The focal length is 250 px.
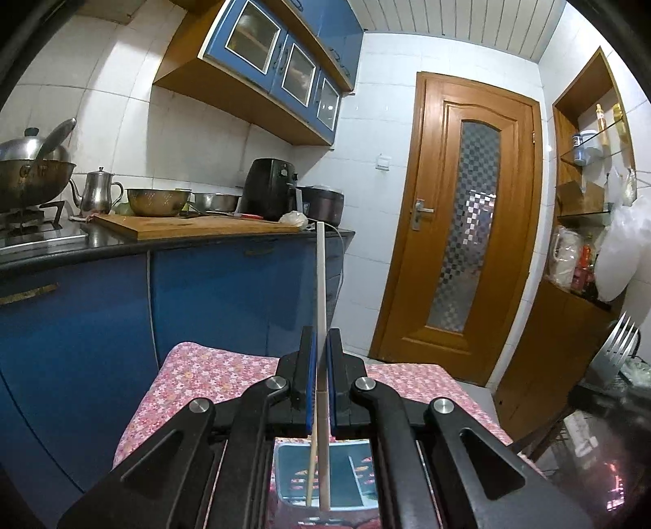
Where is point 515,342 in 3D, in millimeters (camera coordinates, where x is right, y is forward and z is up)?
(1159, 1147, -429)

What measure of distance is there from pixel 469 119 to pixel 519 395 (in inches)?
62.86

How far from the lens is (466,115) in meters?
1.121

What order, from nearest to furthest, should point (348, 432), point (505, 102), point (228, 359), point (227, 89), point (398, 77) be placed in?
point (348, 432), point (228, 359), point (227, 89), point (505, 102), point (398, 77)

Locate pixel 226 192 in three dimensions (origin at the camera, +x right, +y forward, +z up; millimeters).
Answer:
(-504, 1173, 410)

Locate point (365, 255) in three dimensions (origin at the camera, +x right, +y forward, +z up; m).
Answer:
(0.254, 1.536, 0.101)

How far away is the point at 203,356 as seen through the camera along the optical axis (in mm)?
406

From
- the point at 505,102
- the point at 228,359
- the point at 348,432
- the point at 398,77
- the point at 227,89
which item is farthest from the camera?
the point at 398,77

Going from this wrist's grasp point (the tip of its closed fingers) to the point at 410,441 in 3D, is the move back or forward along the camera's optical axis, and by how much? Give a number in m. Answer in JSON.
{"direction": "back", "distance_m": 0.077}

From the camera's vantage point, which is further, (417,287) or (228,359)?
(417,287)

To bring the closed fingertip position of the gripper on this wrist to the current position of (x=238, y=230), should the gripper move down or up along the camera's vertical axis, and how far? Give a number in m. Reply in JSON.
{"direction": "up", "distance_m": 0.142}

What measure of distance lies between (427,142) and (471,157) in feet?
0.926

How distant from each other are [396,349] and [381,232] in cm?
75.2

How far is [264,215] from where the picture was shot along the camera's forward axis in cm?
105.9

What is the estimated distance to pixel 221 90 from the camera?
73.8cm

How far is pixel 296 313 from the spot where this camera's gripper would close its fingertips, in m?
1.000

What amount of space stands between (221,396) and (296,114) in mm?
1173

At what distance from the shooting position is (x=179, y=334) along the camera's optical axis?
0.510 meters

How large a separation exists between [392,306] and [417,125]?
1.133 meters

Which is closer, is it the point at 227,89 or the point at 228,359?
the point at 228,359

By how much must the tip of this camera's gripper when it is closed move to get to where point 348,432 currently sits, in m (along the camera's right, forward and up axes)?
(0.008, -0.063, -0.016)

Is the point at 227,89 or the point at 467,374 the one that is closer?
the point at 227,89

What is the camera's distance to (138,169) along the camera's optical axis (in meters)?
0.689

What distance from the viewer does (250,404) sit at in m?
0.069

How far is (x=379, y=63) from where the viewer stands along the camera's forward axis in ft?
4.130

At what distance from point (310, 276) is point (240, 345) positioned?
494mm

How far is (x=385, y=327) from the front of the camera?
1532mm
